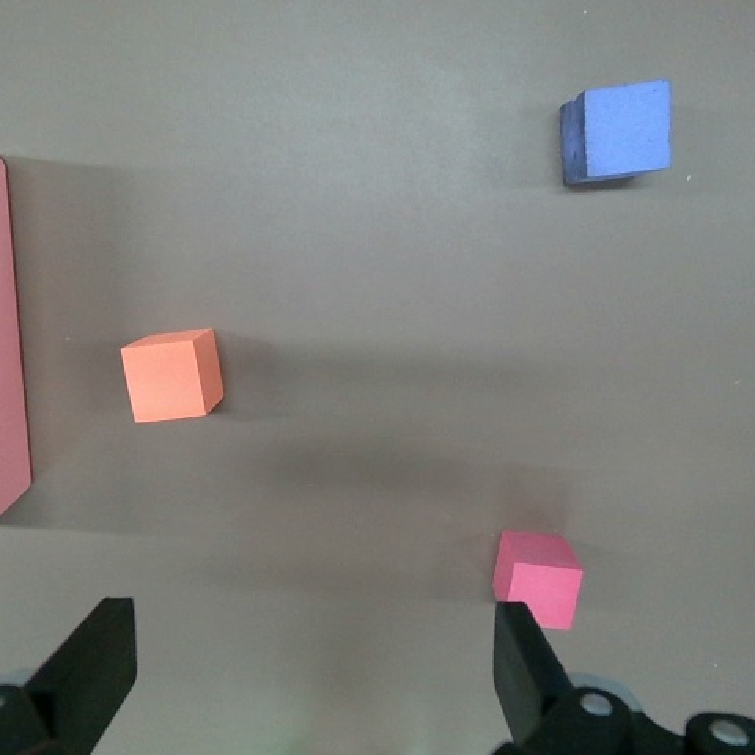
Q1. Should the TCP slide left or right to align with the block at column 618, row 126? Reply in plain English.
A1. Hmm, right.

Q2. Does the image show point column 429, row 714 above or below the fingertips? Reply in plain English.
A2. Point column 429, row 714 appears below the fingertips in the image.

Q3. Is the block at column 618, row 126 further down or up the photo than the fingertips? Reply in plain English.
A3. The block at column 618, row 126 is further up in the photo.

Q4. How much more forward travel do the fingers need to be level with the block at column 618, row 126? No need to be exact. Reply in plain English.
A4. Approximately 282 millimetres.

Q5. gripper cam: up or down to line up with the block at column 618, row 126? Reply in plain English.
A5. Move the hand up.

